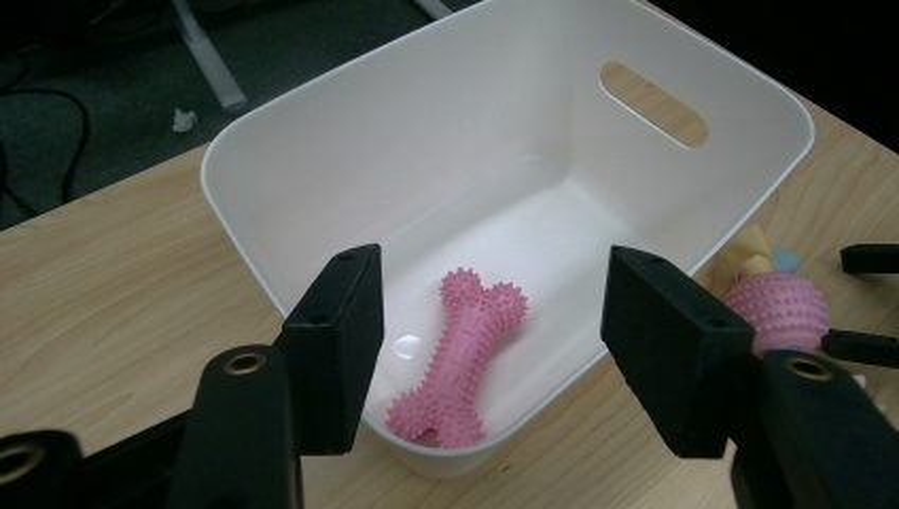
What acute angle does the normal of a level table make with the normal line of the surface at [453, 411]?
7°.
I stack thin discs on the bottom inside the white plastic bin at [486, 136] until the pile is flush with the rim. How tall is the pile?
14.2 centimeters.
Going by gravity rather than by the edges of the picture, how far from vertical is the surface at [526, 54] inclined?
9°.
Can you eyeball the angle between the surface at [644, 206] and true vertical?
10°.
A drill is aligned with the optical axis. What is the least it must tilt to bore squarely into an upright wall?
59°.
